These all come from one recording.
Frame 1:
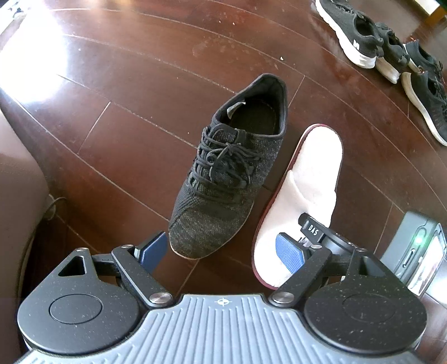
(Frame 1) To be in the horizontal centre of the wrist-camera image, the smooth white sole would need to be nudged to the left.
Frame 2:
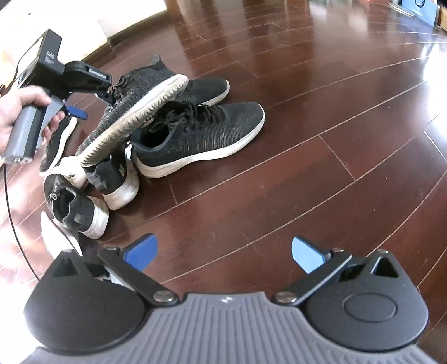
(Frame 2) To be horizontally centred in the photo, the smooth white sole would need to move right.
